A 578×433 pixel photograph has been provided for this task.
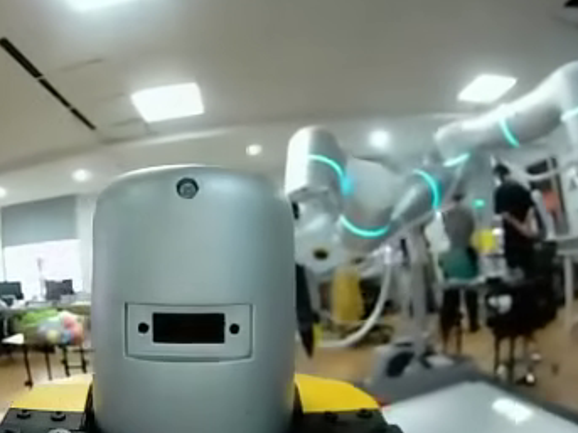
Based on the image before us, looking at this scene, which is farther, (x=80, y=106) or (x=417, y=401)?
(x=80, y=106)

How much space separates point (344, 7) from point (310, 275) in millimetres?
2379

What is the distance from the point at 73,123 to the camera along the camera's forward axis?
2.977 metres

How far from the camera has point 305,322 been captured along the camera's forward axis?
502 mm

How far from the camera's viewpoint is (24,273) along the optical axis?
13.679 ft

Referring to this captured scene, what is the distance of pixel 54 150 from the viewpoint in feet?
11.204

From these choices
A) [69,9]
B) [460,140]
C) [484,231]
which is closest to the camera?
[460,140]

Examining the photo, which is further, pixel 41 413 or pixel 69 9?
pixel 69 9

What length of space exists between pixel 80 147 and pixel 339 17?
311.8 centimetres

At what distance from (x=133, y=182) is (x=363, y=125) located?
4.574 metres

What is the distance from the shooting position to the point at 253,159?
4.969 m

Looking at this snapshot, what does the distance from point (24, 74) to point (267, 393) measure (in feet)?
9.612

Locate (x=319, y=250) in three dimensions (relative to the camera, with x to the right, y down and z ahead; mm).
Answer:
(43, 46, 493)

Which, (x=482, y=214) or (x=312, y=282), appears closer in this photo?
(x=312, y=282)

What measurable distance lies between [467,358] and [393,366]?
0.516 metres

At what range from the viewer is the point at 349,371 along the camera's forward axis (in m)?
2.862

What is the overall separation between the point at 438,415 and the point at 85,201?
5148 millimetres

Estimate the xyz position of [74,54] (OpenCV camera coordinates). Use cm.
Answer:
(-145.5, -119.7, 202.6)

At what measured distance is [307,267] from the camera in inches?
20.05

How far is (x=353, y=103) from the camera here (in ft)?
12.721

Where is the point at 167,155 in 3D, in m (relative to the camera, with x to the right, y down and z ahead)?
(-1.484, -0.766, 4.209)

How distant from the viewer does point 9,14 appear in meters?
1.382

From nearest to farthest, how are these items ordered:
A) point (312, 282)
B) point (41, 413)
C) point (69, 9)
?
1. point (41, 413)
2. point (312, 282)
3. point (69, 9)
